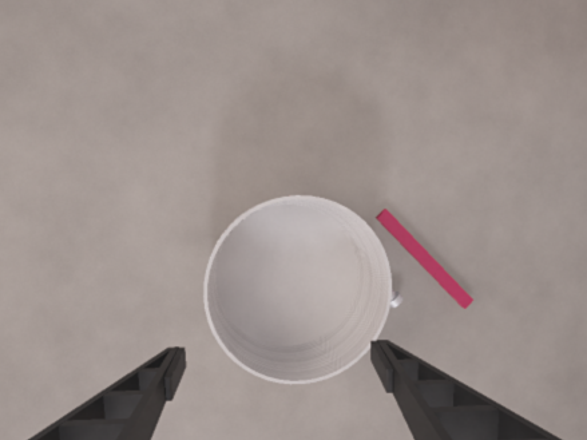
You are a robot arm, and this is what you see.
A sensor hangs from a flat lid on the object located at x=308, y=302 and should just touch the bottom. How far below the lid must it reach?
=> 54 mm.
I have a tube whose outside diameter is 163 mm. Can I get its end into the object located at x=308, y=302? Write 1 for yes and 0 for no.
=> 0
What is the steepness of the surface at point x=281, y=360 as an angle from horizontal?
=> 85 degrees.
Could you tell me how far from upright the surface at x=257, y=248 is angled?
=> 90 degrees.
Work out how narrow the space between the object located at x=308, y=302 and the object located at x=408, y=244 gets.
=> 24 mm.
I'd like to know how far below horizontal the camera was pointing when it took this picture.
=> 81 degrees.
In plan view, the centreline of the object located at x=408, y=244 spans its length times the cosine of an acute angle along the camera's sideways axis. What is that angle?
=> 45 degrees.
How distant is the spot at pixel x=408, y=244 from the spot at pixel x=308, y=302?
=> 88 mm.
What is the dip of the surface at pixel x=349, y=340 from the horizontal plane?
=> 86 degrees.
